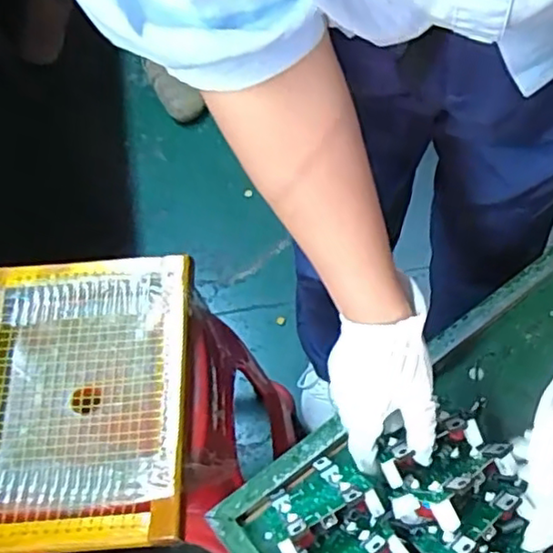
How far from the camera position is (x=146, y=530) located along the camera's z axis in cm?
65.4

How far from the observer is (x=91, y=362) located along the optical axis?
761mm

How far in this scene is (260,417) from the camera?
1.194 m

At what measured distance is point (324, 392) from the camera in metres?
1.136

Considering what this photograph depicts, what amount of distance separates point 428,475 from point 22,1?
5.719 feet

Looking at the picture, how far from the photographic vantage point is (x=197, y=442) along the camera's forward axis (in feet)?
2.350

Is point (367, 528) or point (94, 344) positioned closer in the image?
point (367, 528)

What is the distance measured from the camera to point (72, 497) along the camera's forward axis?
0.678 meters

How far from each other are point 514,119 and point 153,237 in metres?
0.991

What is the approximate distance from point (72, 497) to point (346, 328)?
0.375 metres

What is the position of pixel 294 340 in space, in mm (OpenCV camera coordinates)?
(39, 132, 1284)

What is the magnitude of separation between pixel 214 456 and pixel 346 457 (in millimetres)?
243

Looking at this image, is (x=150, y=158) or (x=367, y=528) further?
(x=150, y=158)

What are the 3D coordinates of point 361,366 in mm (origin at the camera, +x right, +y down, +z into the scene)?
(66, 71, 487)

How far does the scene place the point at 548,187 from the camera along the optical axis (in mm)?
642

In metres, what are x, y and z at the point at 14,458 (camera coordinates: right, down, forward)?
(-0.275, 0.199, 0.713)

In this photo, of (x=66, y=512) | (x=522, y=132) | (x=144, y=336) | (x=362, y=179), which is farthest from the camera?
(x=144, y=336)

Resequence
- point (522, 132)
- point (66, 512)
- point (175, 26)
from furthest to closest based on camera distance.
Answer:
point (66, 512) > point (522, 132) > point (175, 26)

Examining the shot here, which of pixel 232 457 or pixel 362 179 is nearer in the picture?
pixel 362 179

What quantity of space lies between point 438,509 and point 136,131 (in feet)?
4.316

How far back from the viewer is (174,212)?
1446 millimetres

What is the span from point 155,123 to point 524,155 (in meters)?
1.119

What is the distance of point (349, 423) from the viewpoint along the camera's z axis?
0.491m
